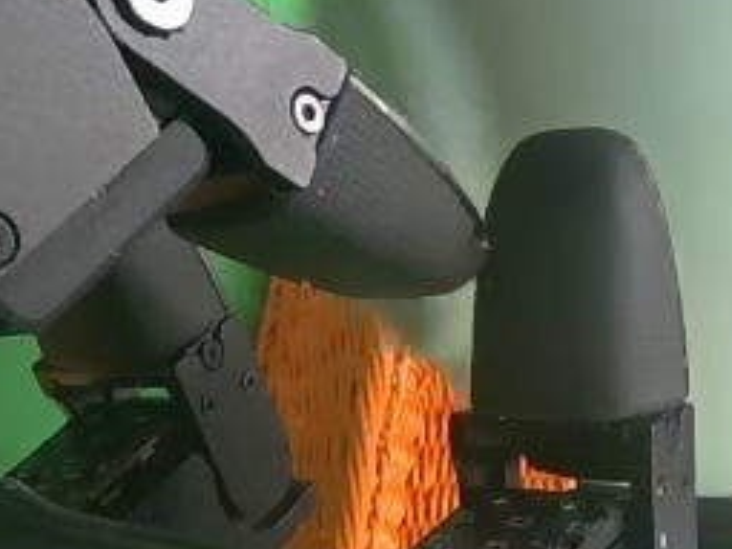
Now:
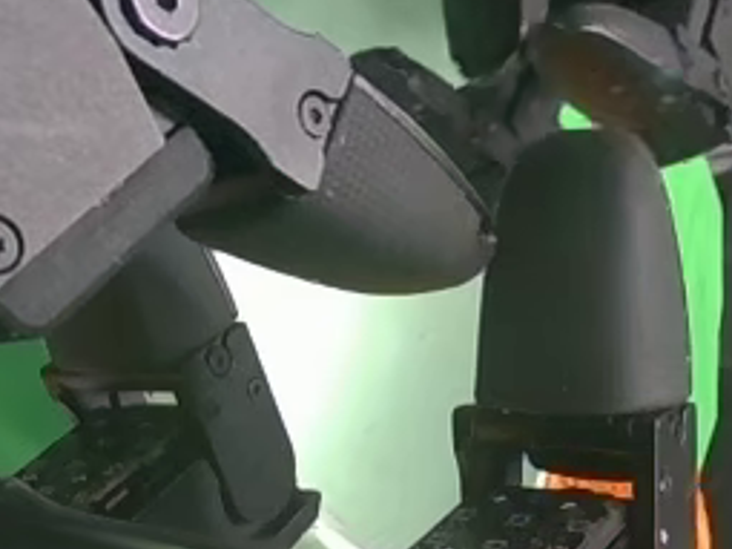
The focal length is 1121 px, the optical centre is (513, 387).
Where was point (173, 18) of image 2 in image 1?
moved
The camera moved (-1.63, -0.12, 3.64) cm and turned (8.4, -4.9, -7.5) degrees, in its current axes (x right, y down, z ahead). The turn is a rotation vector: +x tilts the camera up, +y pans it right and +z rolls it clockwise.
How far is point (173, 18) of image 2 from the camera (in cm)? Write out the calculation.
In image 1: it moved, so can't triangulate
Depth by eye ≈ 10.8 cm
